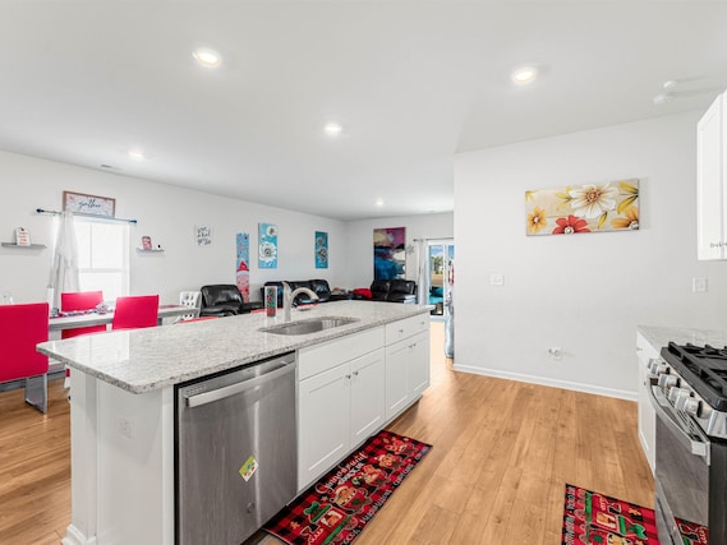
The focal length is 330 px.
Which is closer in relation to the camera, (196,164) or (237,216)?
(196,164)

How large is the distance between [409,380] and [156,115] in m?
3.18

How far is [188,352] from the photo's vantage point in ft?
4.74

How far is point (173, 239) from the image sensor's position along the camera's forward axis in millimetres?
5376

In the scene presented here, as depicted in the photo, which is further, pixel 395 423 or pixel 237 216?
pixel 237 216

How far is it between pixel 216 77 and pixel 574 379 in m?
4.10

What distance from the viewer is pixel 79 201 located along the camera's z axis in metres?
4.34

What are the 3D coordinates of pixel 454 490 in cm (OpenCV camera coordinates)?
(51, 122, 181)

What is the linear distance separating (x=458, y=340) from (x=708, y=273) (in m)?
2.30

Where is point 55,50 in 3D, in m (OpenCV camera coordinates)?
(-1.88, -1.36, 2.05)

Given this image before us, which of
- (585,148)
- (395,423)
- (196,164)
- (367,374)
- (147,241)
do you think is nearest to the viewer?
(367,374)

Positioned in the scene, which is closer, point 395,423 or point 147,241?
point 395,423

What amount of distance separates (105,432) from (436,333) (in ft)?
18.6

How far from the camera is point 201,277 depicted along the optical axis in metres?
5.78

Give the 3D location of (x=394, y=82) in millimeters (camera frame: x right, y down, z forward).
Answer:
(227, -1380, 2355)

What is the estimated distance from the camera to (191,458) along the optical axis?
119 centimetres

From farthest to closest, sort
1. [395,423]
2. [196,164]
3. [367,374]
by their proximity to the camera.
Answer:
[196,164] > [395,423] > [367,374]

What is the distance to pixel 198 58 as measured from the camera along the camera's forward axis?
210 centimetres

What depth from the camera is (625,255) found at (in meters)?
3.00

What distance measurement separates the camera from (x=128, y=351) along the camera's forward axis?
148 centimetres

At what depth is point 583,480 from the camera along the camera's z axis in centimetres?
187

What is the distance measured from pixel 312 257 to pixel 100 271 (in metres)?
4.36

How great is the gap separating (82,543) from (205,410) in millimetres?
898
